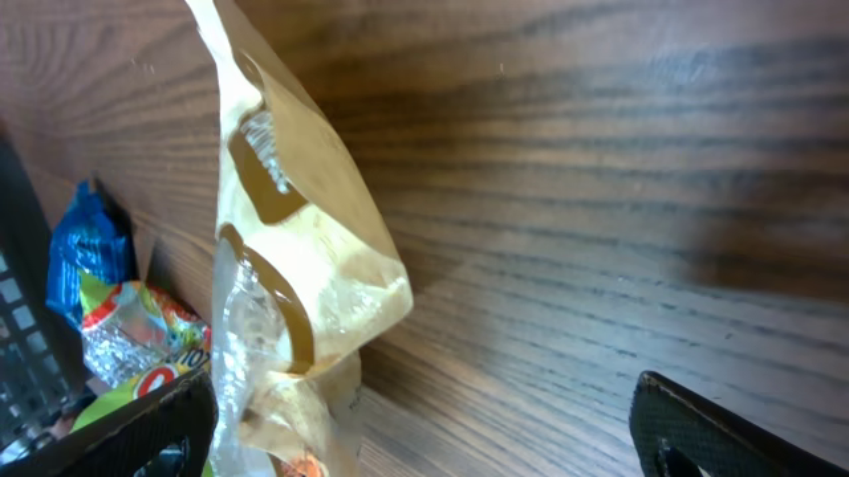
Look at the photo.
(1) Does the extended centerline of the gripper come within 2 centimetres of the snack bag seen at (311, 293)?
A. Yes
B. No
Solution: B. No
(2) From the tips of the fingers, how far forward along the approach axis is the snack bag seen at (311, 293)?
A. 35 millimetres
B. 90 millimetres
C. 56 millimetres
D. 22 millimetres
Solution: D. 22 millimetres
